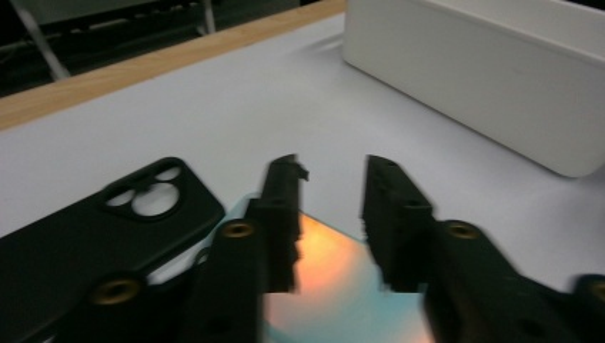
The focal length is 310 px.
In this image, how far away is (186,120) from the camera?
286mm

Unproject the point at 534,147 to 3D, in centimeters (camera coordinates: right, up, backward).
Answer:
(19.2, 2.0, -25.5)

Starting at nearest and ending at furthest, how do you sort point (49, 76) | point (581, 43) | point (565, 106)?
point (565, 106), point (581, 43), point (49, 76)

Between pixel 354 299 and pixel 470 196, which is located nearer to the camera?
pixel 354 299

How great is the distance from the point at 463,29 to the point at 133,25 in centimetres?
208.6

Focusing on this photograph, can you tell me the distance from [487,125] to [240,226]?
0.275 m

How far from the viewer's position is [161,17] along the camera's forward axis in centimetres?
190.5

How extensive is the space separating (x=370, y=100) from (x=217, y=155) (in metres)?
0.164

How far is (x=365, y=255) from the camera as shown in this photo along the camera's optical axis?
0.201 meters

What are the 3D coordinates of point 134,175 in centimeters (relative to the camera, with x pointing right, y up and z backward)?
(-12.1, -0.2, -22.2)

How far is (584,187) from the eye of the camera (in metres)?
0.249

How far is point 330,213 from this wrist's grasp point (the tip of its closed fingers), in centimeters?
11.1

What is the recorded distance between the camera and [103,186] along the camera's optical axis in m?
0.230

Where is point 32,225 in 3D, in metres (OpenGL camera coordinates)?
(-0.171, -0.034, -0.195)

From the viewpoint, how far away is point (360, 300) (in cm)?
18.2

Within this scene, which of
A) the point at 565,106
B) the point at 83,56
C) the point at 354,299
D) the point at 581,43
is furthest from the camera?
the point at 83,56

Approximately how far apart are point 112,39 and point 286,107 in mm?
1866

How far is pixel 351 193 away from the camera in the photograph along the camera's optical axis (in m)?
0.236

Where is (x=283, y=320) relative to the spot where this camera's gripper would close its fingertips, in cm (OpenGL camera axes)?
(-2.0, -7.5, -5.8)

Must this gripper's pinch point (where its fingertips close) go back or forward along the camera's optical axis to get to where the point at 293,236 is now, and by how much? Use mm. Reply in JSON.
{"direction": "back", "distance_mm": 30}

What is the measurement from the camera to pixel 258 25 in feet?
1.582

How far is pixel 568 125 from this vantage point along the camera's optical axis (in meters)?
0.228

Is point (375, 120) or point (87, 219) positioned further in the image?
point (375, 120)

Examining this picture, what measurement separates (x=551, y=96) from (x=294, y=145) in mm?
197

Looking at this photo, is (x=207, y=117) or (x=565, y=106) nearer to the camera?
(x=565, y=106)

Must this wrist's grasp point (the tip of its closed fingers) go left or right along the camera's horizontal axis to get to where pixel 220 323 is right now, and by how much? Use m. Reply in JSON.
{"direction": "left", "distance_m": 0.023}

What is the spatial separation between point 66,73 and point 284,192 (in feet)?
5.742
